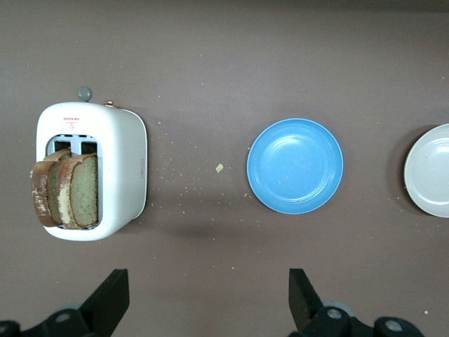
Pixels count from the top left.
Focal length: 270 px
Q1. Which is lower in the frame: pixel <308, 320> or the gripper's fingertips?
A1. In the frame, pixel <308, 320> appears lower than the gripper's fingertips.

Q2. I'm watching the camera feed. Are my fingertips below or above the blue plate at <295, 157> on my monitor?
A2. In the image, the fingertips are below the blue plate at <295, 157>.

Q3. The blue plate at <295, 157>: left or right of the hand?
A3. Right, that's it.

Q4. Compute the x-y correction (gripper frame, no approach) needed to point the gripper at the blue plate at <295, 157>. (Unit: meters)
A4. Aligning the claw with the blue plate at <295, 157> in the gripper's frame takes 0.154 m right and 0.055 m up.

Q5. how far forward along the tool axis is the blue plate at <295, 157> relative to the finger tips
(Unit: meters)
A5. Looks like 0.415 m.

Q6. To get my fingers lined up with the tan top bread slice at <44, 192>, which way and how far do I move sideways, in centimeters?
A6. 23.4 cm left, more or less.

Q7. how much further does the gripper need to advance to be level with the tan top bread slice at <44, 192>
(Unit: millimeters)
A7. The tan top bread slice at <44, 192> is 199 mm ahead.

